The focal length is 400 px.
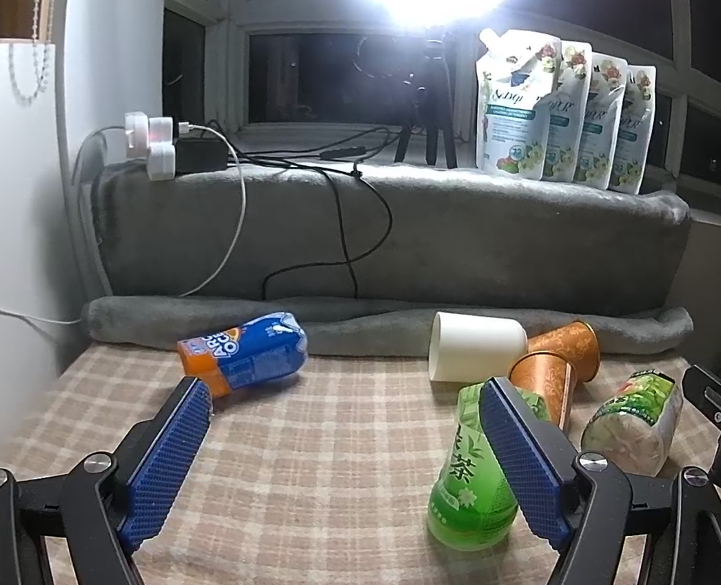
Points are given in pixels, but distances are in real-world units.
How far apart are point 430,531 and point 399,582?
51 millimetres

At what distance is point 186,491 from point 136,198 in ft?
1.105

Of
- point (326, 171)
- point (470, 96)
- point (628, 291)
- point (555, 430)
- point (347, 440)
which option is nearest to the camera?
point (555, 430)

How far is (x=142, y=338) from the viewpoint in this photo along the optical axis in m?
0.423

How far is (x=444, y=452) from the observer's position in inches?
12.97

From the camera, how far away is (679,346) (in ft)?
1.438

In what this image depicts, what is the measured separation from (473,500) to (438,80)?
0.466 m

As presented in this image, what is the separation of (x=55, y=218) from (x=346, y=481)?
46.8cm

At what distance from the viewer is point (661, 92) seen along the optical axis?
1000 mm

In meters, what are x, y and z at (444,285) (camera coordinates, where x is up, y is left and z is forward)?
(0.008, -0.100, 0.467)

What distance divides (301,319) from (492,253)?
0.771 feet

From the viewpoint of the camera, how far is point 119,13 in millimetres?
421

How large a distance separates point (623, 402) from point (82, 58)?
0.728 m

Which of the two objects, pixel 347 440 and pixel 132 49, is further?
pixel 132 49

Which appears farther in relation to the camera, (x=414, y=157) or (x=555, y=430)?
(x=414, y=157)

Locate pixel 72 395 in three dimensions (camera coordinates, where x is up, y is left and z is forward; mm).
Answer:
(-116, 309, 337)

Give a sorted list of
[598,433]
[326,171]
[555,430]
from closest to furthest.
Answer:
[555,430]
[598,433]
[326,171]

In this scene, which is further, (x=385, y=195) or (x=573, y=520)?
(x=385, y=195)

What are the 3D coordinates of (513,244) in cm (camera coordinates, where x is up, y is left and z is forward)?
(5.6, -18.1, 44.4)

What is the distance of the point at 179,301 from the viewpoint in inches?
17.10

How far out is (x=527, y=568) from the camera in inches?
8.50

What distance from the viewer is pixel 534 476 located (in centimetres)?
7.9

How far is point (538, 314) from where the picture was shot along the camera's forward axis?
45.2 cm
